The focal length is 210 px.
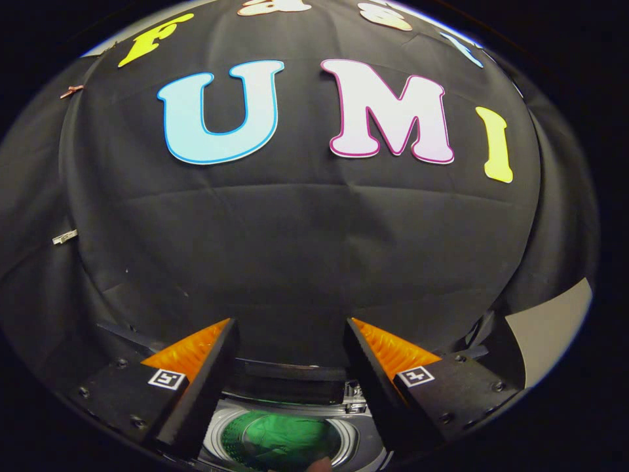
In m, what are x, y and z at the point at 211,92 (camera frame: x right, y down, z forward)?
(-0.229, -0.398, 0.353)

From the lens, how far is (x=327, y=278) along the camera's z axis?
564mm

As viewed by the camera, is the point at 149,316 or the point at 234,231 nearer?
the point at 234,231

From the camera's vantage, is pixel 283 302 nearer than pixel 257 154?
No

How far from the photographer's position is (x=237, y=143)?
0.418m

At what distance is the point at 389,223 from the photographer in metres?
0.522

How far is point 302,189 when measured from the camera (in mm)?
473

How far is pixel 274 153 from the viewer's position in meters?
0.436

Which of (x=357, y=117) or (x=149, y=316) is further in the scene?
(x=149, y=316)

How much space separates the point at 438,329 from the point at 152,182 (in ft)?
3.813

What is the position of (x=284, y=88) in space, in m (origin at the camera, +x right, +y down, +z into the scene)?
(-0.055, -0.389, 0.376)

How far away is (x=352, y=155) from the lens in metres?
0.453

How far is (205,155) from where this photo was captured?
16.38 inches

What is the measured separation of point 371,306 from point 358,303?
4.6 centimetres

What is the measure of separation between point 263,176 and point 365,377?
1.500ft

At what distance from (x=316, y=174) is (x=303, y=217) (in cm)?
12.0

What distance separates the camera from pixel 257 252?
1.699ft

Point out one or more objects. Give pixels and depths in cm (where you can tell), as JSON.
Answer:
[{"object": "washing machine", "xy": [353, 435]}, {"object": "black cloth wall", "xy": [287, 248], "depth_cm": 52.2}, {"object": "green garment", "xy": [276, 439]}]
